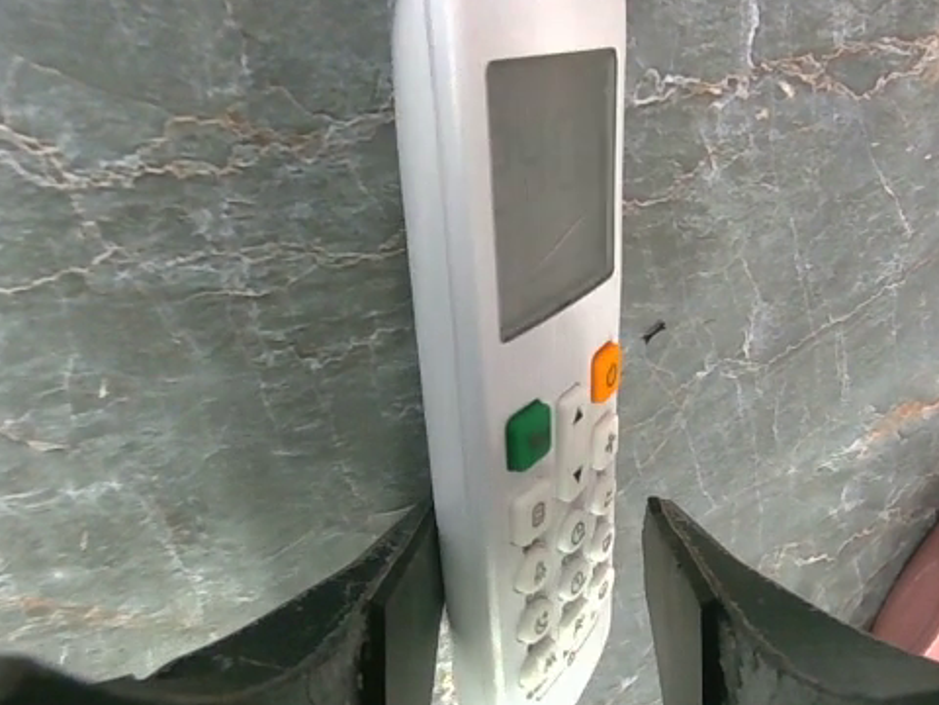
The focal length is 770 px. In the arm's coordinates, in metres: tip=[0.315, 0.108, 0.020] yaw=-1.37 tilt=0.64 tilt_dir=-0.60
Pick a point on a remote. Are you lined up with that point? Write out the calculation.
Remote: pixel (509, 38)
Going straight down, the gripper lands at: (540, 515)
Offset right in the picture ≈ -0.011 m
Offset up in the picture ≈ 0.083 m
Picture right, in the arm's axes = (cos(yaw), sin(yaw)) = (cos(-1.37), sin(-1.37)) = (0.199, -0.980)
Picture up, in the arm's axes = (-sin(yaw), cos(yaw)) = (0.980, 0.199)
Move = offset right × picture right + offset up × picture up = -0.011 × (0.199, -0.980) + 0.083 × (0.980, 0.199) = (0.079, 0.027) m
Goal = tip + move = (0.315, 0.108) + (0.079, 0.027) = (0.394, 0.135) m
Length of the move = √(0.079² + 0.027²) = 0.083 m
Lined up (within 0.02 m)? 0.083 ≥ 0.02, so no
